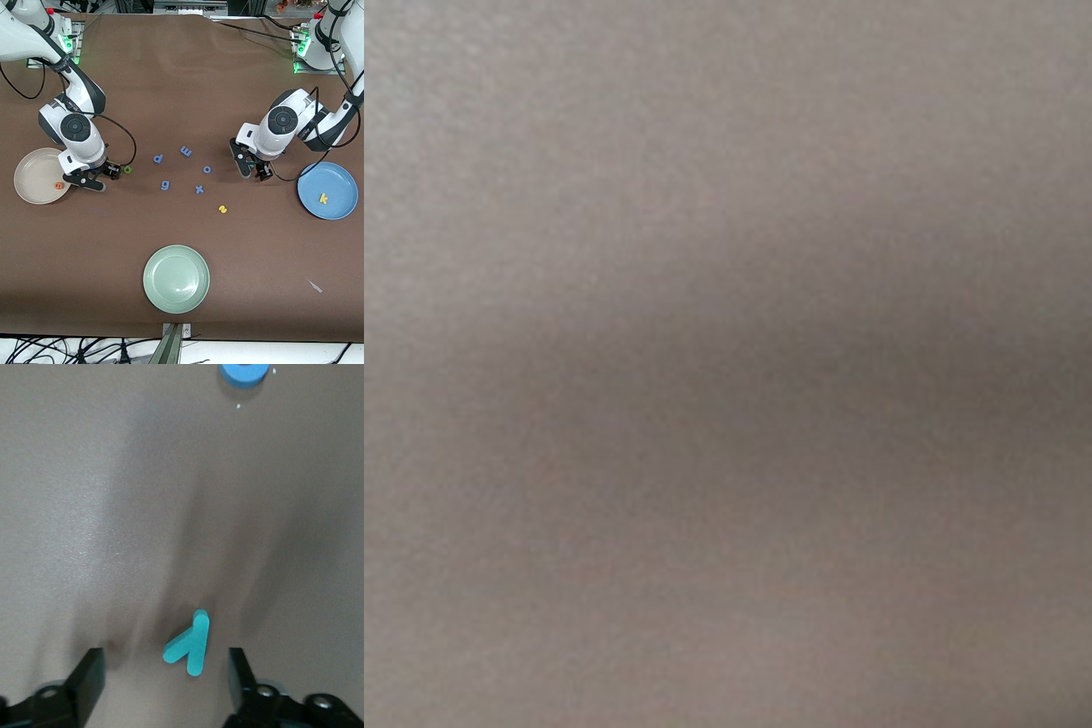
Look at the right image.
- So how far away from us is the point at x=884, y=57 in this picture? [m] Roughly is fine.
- 0.15 metres
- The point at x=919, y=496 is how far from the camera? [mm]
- 149 millimetres
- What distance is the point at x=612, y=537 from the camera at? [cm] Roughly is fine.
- 15 centimetres
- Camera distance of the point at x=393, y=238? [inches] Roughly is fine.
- 6 inches
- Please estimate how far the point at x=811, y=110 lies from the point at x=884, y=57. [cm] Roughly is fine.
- 1 centimetre
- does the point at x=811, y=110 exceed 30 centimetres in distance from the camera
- no
